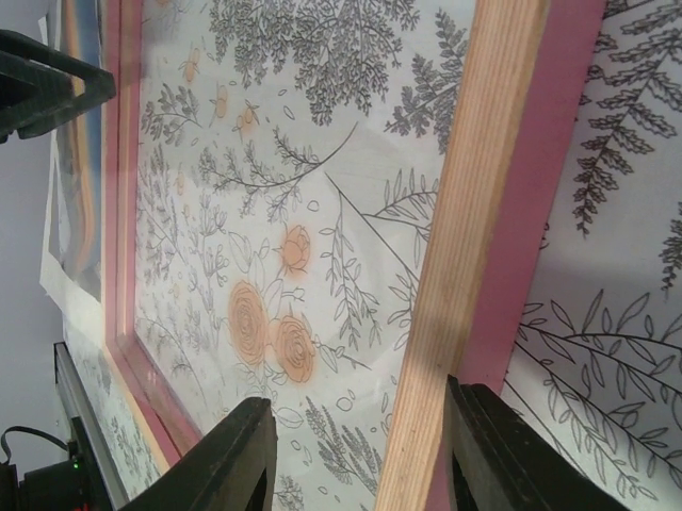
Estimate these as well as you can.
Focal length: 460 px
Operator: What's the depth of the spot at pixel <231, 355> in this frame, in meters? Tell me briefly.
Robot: The camera is separated from the spot at pixel <231, 355> by 0.230m.
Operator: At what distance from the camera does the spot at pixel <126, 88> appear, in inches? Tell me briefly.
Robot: The distance between the lens and the spot at pixel <126, 88> is 13.0in.
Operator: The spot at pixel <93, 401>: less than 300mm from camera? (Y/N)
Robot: N
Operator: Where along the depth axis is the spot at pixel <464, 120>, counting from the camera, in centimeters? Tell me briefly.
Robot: Measured from the camera, the spot at pixel <464, 120> is 8.8cm away.
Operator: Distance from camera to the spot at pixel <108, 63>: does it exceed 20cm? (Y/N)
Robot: Y
